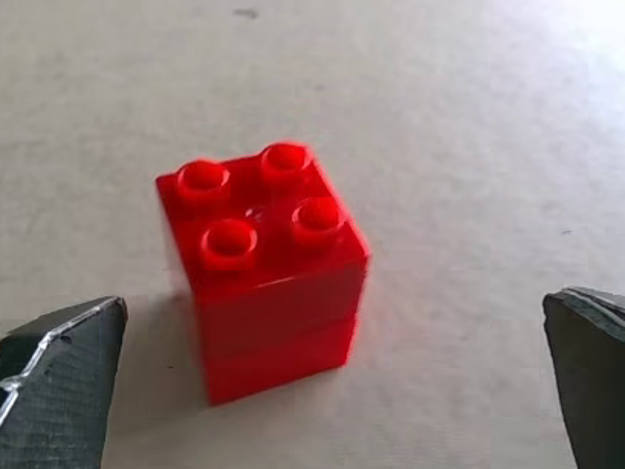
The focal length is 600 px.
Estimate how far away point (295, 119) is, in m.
0.179
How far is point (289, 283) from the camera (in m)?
0.100
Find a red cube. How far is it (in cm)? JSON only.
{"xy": [263, 268], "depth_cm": 10.0}
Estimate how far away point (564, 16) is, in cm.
22.0
